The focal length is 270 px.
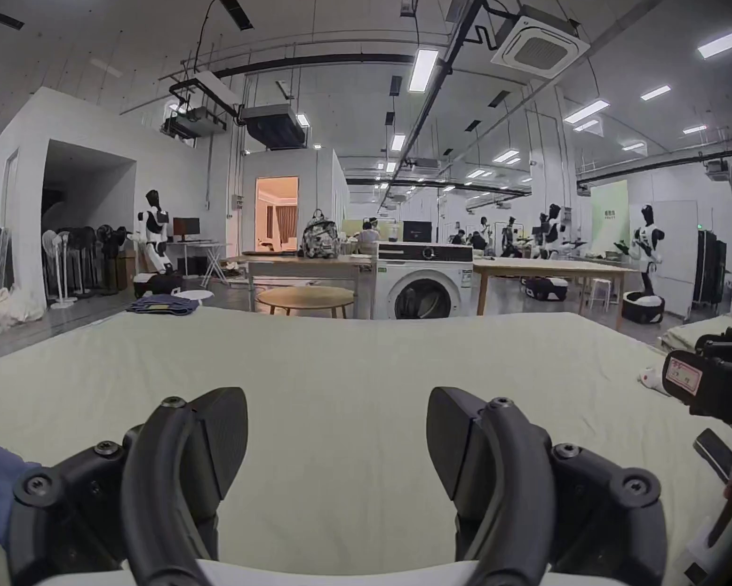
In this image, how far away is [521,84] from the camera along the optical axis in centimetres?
488.8

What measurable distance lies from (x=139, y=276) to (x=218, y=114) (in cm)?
423.6

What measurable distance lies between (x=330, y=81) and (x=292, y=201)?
11.414ft

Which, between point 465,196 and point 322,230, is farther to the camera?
point 465,196

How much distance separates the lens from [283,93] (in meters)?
5.985

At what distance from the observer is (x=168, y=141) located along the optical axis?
383.7cm

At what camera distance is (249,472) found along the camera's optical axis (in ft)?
0.958

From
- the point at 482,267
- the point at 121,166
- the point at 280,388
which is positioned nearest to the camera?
the point at 280,388

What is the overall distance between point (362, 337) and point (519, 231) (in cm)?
709.6

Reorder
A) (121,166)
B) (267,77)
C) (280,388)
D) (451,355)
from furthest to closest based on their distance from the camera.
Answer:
(267,77) > (121,166) > (451,355) > (280,388)

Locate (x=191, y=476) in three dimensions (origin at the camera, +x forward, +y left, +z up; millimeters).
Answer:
(72, 63, -72)

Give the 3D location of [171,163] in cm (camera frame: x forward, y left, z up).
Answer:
(408.5, 396.6, 264.8)

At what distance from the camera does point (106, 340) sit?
1.699ft

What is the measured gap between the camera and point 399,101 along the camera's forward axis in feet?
22.139

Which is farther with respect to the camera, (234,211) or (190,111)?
(234,211)

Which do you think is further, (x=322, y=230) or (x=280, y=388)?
(x=322, y=230)

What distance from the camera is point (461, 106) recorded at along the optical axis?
674.4 centimetres

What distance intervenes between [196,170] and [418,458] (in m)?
6.778

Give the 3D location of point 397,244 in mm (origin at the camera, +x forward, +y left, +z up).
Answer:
(1498, -180, 272)

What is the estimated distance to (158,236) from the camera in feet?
9.459

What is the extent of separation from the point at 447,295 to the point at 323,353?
1.058 m

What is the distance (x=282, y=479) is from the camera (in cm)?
29.3

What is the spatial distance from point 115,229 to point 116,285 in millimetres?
1167
